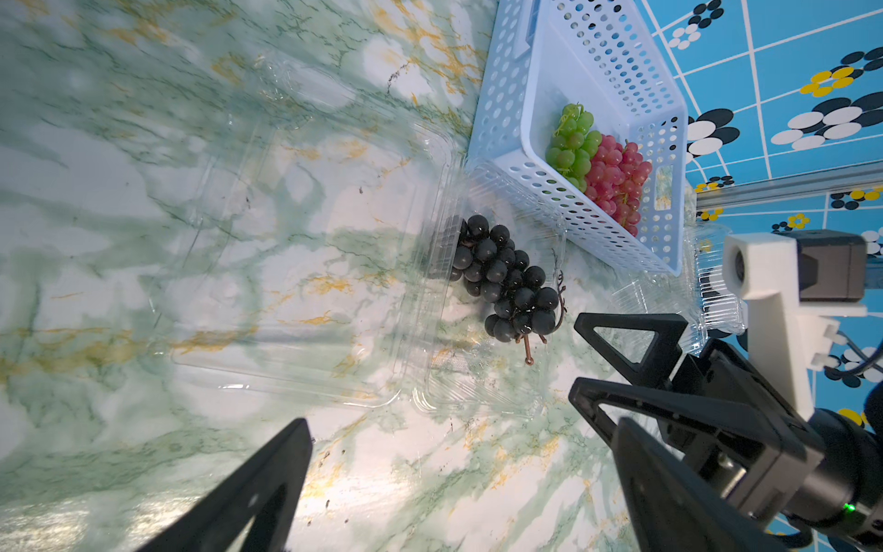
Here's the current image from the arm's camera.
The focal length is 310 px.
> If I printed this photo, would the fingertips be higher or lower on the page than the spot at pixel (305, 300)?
Lower.
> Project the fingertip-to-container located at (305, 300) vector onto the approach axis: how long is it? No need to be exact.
108 mm.
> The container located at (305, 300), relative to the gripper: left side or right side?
Left.
